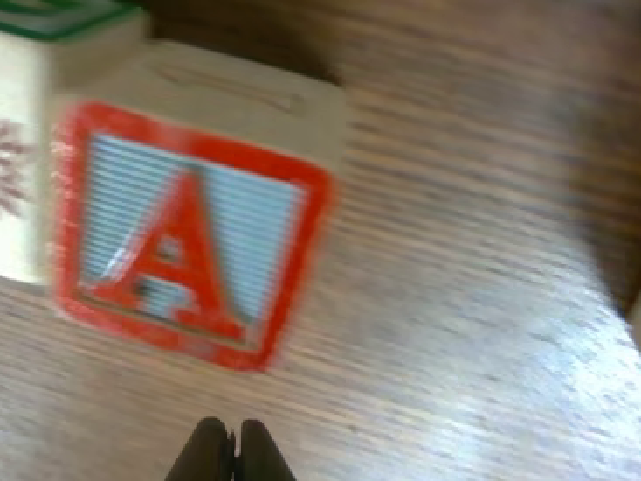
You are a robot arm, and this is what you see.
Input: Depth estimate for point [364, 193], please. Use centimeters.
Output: 9.1 cm.
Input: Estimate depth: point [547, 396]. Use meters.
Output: 0.108 m.
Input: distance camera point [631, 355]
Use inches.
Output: 4.1 in.
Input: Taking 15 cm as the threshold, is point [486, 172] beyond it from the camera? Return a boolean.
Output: False
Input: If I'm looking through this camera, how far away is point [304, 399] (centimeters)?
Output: 11.3 cm.
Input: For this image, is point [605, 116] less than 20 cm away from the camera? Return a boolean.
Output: True
